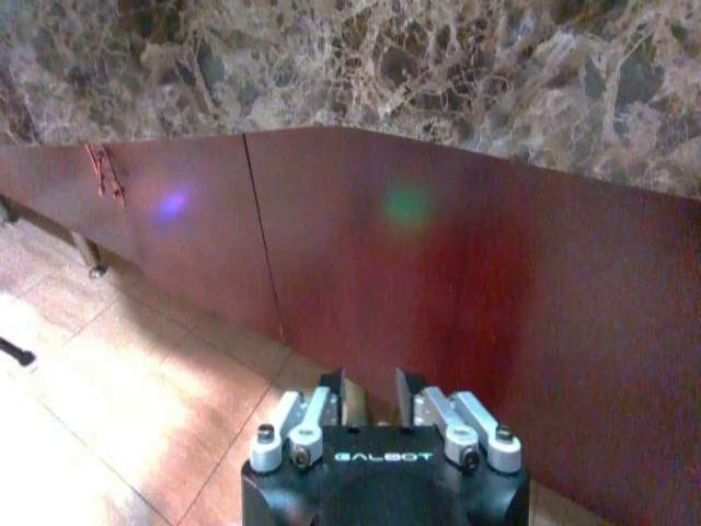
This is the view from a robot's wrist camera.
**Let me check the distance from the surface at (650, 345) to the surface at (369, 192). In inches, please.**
12.4 inches

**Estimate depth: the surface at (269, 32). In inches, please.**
12.6 inches

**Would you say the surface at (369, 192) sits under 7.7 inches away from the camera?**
no

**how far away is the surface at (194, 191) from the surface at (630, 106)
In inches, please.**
23.4 inches

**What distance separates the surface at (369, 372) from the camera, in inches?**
23.1 inches

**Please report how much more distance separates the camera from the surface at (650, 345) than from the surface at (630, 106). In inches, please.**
4.3 inches

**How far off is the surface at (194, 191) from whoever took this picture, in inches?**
24.1 inches

